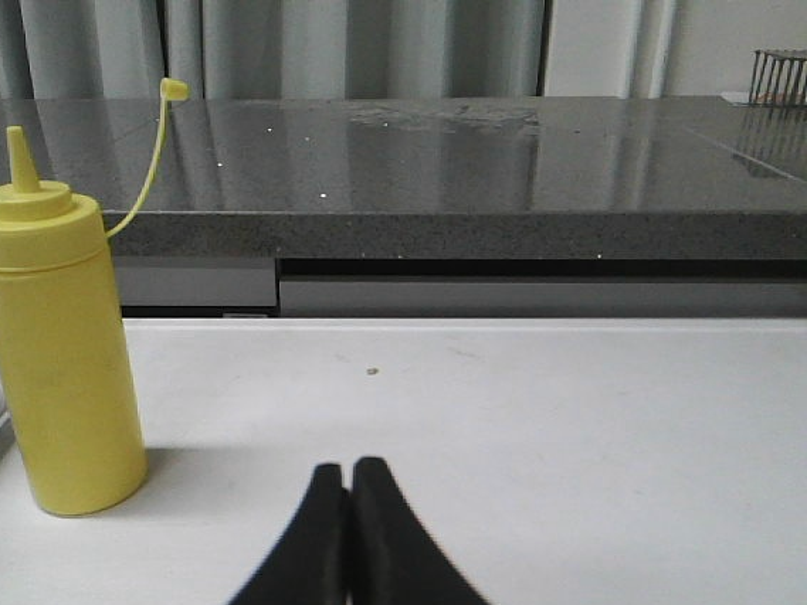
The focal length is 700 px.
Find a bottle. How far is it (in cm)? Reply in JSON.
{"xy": [36, 240], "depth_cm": 31.1}
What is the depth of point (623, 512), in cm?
37.8
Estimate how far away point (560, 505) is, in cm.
38.3
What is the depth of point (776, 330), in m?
0.566
